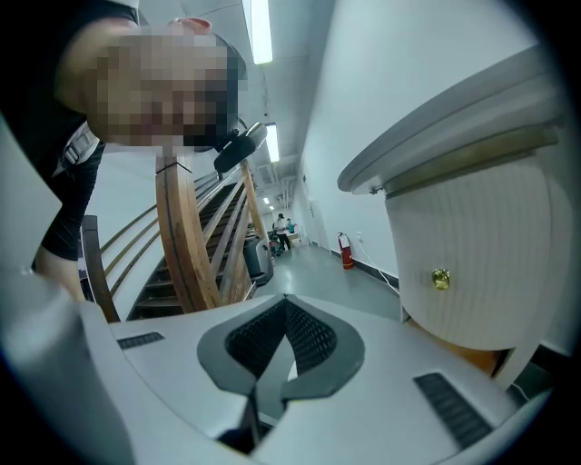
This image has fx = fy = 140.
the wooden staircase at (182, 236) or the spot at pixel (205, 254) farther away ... spot at pixel (205, 254)
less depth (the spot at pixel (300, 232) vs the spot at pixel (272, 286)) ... spot at pixel (272, 286)
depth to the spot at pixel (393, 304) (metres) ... 0.8
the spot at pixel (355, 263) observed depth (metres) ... 1.7
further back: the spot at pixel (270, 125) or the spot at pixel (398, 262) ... spot at pixel (270, 125)
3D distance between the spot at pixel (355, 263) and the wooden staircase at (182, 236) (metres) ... 1.9
